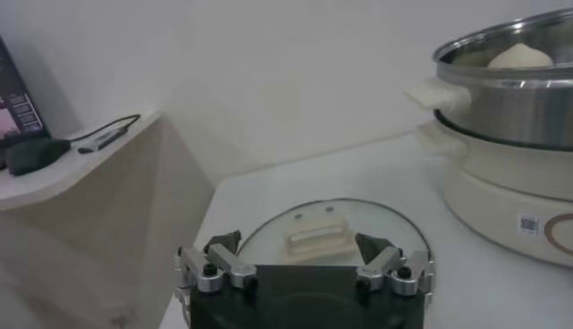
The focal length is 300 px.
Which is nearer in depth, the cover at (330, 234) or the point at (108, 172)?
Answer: cover at (330, 234)
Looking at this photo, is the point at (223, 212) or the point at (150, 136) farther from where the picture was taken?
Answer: point at (150, 136)
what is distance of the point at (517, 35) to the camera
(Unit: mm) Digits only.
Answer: 411
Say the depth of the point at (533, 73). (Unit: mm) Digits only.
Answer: 242
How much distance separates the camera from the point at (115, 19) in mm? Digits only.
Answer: 573
